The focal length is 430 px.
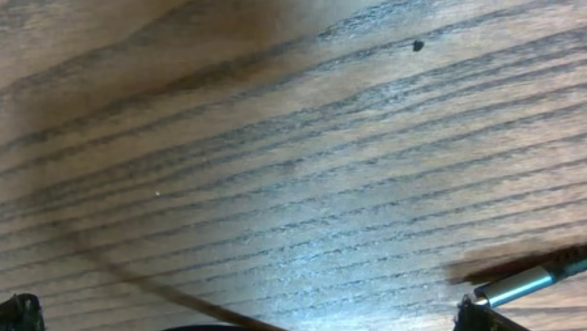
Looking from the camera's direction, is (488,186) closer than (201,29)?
No

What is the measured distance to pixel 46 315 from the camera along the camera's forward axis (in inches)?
5.75

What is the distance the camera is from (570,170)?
13.5 centimetres

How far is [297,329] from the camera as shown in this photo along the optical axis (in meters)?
0.15

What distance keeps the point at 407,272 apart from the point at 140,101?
0.10 metres

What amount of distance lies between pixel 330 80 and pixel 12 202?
10.7 cm

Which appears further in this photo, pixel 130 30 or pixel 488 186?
pixel 488 186

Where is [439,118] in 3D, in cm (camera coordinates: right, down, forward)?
(4.2, -1.4, 12.7)

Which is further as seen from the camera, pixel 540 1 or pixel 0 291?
pixel 0 291

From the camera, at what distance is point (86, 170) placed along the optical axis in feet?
0.41

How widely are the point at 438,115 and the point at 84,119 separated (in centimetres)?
10.3

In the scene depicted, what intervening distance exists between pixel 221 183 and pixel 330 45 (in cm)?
5.2

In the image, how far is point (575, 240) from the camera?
0.474 feet

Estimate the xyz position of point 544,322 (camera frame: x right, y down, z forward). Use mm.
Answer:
(88, 56, 157)

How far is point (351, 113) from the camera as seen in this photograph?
124 millimetres

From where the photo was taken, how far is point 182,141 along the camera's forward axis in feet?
0.41

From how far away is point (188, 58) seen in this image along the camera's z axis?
11.6 cm

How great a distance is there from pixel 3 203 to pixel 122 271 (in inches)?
1.74

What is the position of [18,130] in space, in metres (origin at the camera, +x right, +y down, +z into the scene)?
(-0.083, -0.011, 0.120)

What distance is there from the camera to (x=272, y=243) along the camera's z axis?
139 mm

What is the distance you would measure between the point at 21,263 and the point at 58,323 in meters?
0.03
